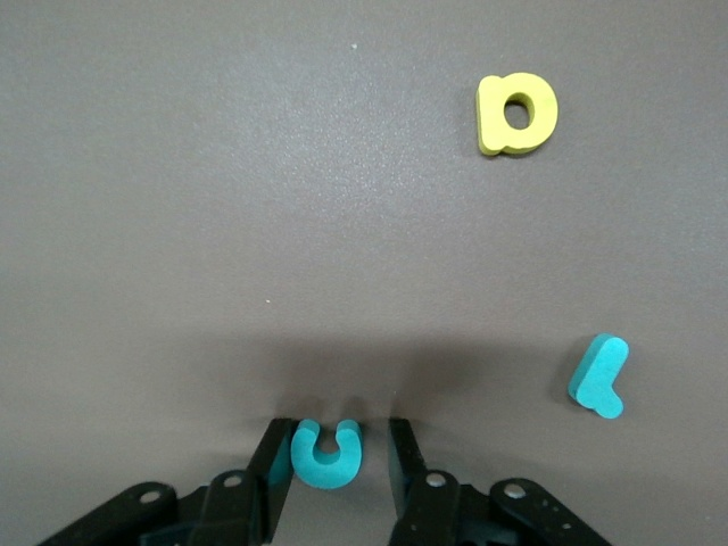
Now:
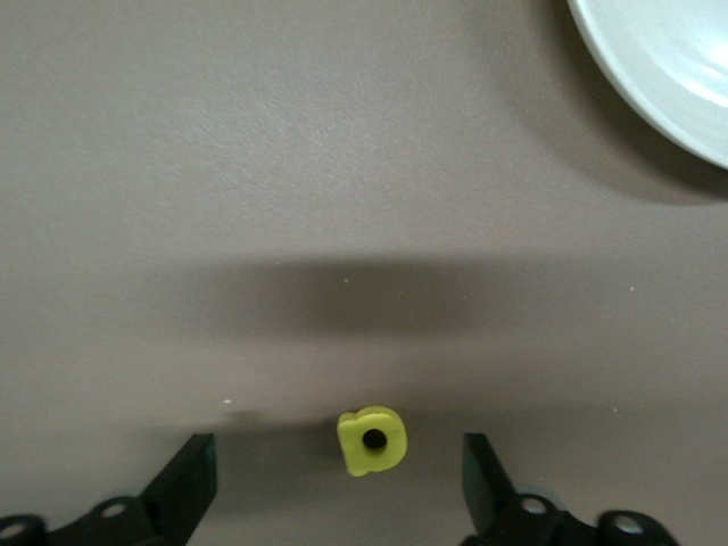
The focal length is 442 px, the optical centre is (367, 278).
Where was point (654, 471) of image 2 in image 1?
out of view
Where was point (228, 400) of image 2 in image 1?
[358, 44]
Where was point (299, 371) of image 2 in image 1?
[445, 22]
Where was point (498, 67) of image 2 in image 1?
out of view
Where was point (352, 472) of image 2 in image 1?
[488, 144]
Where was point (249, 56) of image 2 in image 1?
out of view
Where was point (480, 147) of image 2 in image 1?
out of view
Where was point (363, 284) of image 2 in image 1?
out of view
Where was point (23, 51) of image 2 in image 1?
out of view
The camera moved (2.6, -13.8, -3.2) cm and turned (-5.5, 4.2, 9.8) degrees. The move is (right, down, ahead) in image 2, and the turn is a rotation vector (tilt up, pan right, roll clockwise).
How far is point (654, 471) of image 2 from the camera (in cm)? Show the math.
Match in image 1: out of view, so can't triangulate
Depth ≈ 18.6 cm
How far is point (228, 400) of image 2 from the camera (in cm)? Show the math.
Match in image 1: (358, 44)
Lens distortion: small
With the camera's turn undone = (358, 44) rotated by (5.5, -4.2, -9.8) degrees = (278, -7)
Parallax in y = -7 - 400 = -407 px
Pixels from centre = -7 - 278 = -285 px
Depth = (focal length · move down - pixels from centre · move ahead) / parallax = (442 · (-13.8) - (-285) · (-3.2)) / (-407) = (-6099.6 - 912) / (-407) = -7011.6 / (-407) = 17.2 cm
